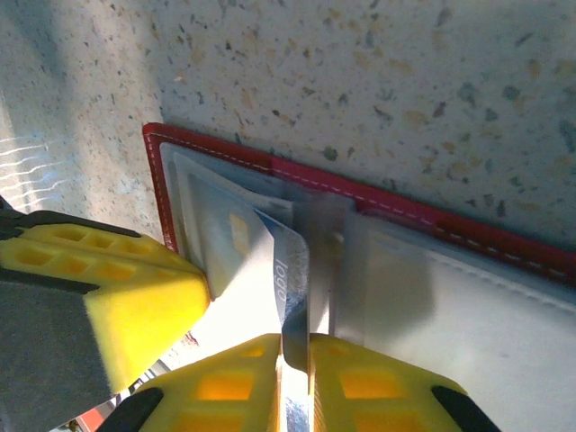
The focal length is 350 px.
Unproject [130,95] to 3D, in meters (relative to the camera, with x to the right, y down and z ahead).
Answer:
(-0.058, -0.045, 0.128)

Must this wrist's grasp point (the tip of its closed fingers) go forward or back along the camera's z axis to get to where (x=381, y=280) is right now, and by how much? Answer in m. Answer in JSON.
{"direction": "back", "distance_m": 0.018}

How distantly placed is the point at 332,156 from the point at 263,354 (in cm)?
4.6

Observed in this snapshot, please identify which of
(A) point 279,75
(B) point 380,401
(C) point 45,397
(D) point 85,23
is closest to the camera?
(B) point 380,401

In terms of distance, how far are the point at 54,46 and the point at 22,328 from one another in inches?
5.03

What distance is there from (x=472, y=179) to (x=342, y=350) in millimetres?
45

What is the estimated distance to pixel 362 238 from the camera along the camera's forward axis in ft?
0.245

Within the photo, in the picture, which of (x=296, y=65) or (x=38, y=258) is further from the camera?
(x=38, y=258)

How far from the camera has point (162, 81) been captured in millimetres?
110

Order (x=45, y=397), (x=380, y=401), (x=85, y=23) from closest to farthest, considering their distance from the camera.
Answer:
(x=380, y=401) → (x=45, y=397) → (x=85, y=23)

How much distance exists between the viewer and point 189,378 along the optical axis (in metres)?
0.067

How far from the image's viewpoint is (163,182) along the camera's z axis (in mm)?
124

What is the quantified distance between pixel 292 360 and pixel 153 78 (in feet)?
0.315

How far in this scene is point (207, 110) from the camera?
0.101 metres

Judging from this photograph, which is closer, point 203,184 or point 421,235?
point 421,235

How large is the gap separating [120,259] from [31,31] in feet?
0.437

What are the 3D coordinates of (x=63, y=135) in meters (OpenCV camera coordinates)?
(-0.128, -0.048, 0.198)

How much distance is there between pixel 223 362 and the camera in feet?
0.239

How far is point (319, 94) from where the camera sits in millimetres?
74

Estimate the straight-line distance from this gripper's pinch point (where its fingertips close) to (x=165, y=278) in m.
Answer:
0.049

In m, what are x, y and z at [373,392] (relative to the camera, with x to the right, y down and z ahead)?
(0.017, 0.035, 0.071)

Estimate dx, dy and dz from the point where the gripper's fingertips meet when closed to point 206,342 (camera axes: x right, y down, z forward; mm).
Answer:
(-39, 21, 67)

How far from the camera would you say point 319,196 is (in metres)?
0.080

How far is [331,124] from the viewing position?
0.075 metres

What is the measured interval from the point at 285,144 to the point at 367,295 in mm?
41

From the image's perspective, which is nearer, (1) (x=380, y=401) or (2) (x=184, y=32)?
(1) (x=380, y=401)

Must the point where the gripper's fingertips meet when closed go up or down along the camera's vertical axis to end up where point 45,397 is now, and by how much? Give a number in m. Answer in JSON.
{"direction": "down", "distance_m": 0.017}
